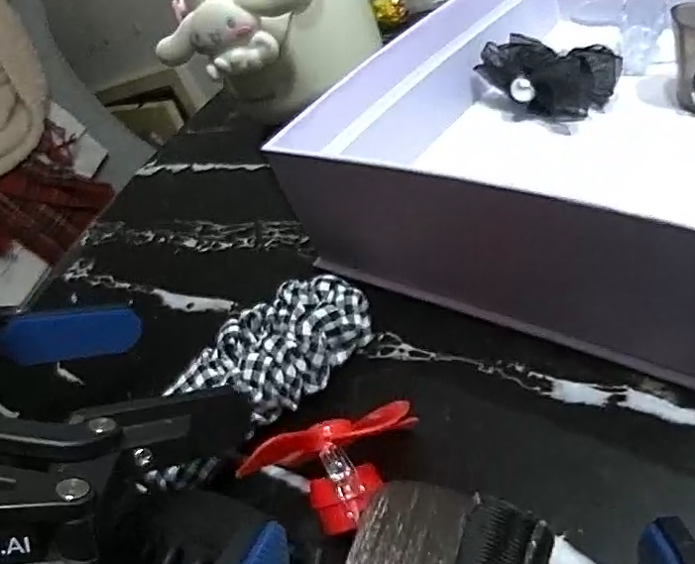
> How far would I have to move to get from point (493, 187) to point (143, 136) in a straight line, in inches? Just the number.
40.2
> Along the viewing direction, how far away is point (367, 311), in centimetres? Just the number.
21.9
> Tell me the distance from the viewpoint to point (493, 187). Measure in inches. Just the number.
5.9
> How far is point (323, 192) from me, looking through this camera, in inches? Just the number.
8.1
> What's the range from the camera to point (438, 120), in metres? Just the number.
0.273
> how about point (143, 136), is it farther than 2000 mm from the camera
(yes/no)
no
